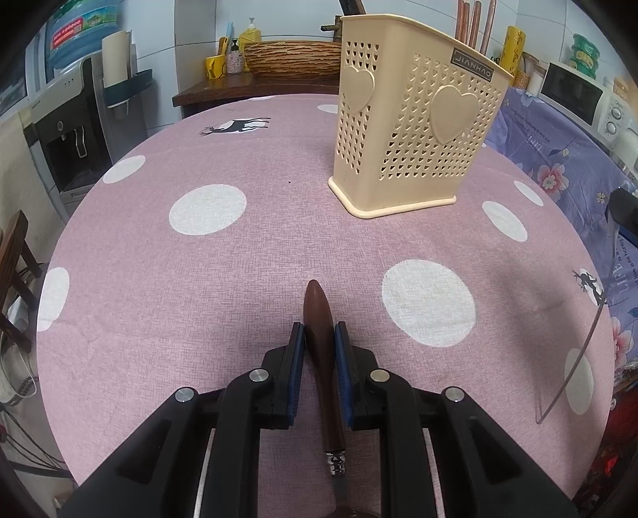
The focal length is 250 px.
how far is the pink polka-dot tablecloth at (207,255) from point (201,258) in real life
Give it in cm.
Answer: About 0.5 cm
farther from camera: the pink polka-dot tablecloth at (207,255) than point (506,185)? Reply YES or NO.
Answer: NO
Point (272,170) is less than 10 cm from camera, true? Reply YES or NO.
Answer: NO
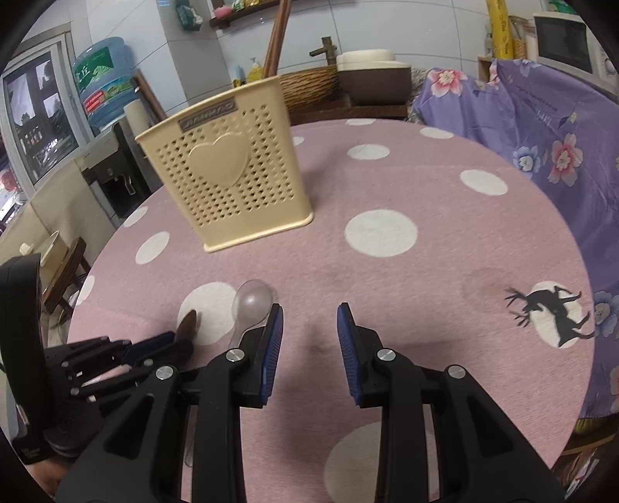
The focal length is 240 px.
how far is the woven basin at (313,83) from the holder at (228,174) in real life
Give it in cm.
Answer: About 66.6 cm
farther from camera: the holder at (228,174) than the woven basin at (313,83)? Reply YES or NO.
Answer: NO
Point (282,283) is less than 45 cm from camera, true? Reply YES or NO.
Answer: YES
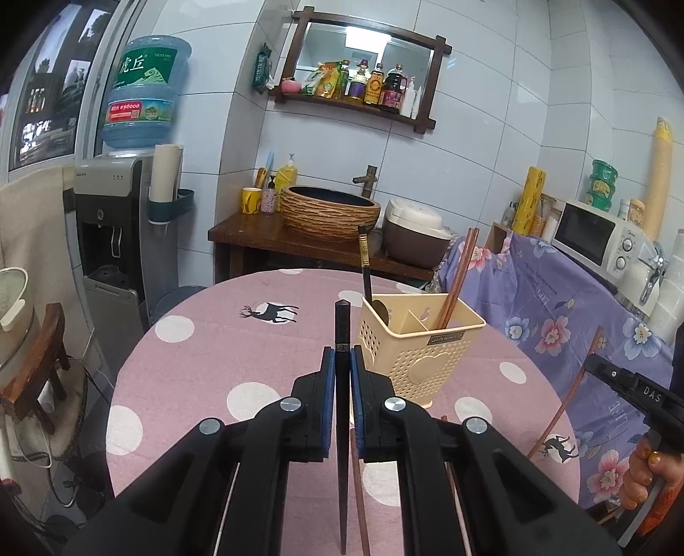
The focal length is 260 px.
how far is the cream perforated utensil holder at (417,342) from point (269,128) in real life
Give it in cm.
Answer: About 119.7 cm
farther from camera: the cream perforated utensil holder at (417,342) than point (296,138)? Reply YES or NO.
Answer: NO
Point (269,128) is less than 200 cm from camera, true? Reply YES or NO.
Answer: YES
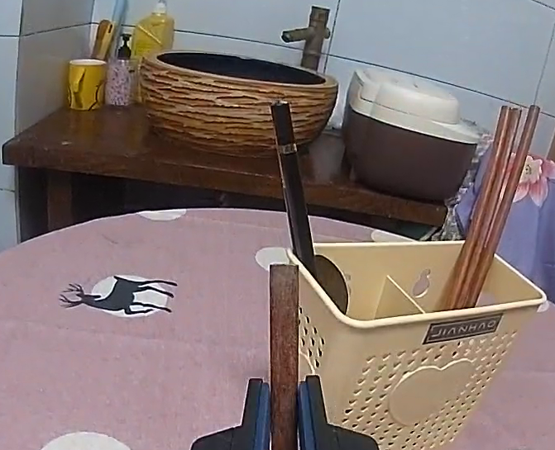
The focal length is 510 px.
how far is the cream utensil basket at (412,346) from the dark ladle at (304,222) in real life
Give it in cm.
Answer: About 7.9 cm
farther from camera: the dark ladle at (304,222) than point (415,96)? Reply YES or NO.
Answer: NO
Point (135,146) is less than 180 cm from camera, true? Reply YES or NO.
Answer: YES
